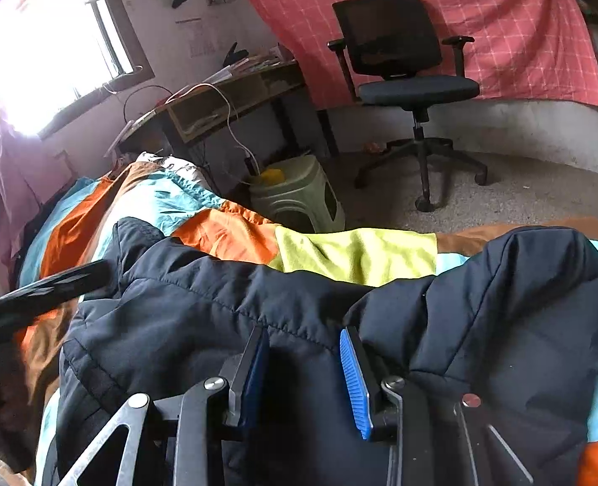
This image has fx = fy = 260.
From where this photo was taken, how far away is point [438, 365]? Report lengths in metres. 0.103m
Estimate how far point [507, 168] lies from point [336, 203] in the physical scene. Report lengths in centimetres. 97.8cm
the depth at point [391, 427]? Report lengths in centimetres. 5.6cm
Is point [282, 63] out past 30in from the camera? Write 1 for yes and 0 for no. 1
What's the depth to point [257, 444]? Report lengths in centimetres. 8.4cm
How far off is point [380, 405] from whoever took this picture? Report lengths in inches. 2.5in
